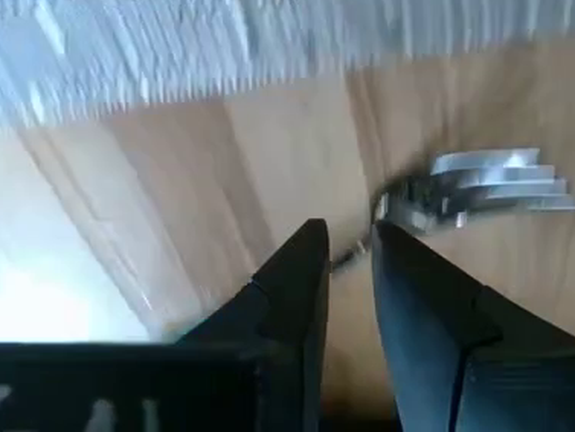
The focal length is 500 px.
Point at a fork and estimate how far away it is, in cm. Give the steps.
Location: (479, 183)
Edges: (376, 204), (555, 174)
Size in pixels = √((555 - 376)² + (204 - 174)²) = 181 px
Real size ≈ 5.6 cm
Depth = focal length × real size / size in pixels = 500 × 5.6 / 181 = 15.5 cm
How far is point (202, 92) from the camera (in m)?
0.145
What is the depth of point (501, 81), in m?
0.134
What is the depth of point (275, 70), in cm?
13.7
